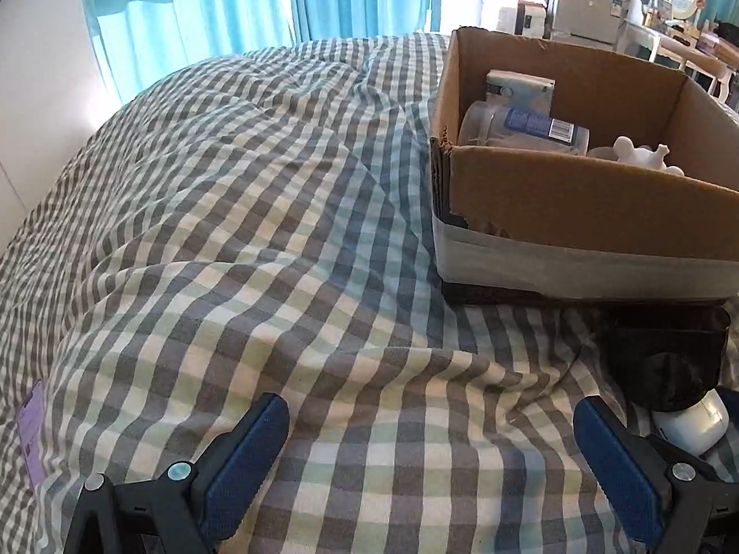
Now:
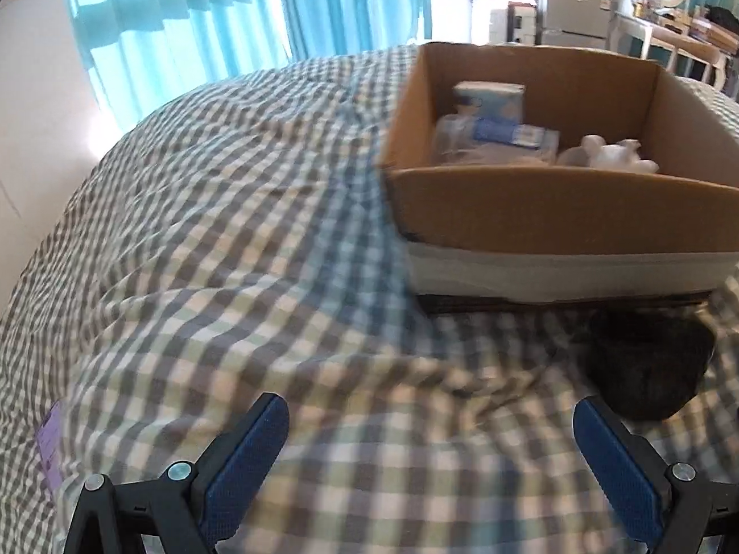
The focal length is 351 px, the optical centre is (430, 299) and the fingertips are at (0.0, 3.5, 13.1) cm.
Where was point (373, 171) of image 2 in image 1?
[394, 152]
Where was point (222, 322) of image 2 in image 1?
[238, 301]
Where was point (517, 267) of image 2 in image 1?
[550, 260]
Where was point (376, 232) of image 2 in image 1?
[397, 215]
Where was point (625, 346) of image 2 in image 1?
[645, 347]
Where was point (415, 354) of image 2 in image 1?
[446, 346]
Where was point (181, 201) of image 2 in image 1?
[189, 167]
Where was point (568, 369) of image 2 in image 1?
[593, 368]
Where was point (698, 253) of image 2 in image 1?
[717, 261]
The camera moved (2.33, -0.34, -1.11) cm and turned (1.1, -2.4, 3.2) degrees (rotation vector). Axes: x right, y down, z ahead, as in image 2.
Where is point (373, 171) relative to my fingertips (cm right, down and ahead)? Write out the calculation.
Same point in image 1: (394, 152)
Lens distortion: small
Without the rotation = (394, 152) rotated by (-1.1, 2.4, -3.2) degrees = (401, 162)
Disparity in x = 401 − 373 = 28 px
Pixels from centre = 401 − 430 = -29 px
Depth = (focal length × move right − pixels from centre × move ahead) / disparity = (351 × 2.33 − (-29) × (-1.11)) / 28 = (817.83 − 32.19) / 28 = 785.64 / 28 = 28.1 cm
Right of the camera ≈ -4.8 cm
Down from the camera ≈ -10.8 cm
Offset = (right, down, depth) − fingertips = (-4.8, -10.8, 28.1) − (0.0, 3.5, 13.1) = (-4.8, -14.3, 15.0) cm
Would closing now pinch that exact spot? no
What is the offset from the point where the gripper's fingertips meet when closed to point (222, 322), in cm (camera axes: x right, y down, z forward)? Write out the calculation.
Same point in image 1: (238, 301)
Lens distortion: too large to triangulate
Estimated depth ≈ 13.9 cm
Right of the camera ≈ -9.4 cm
Down from the camera ≈ 1.0 cm
Offset = (right, down, depth) − fingertips = (-9.4, 1.0, 13.9) − (0.0, 3.5, 13.1) = (-9.4, -2.5, 0.8) cm
Would closing now pinch that exact spot? no
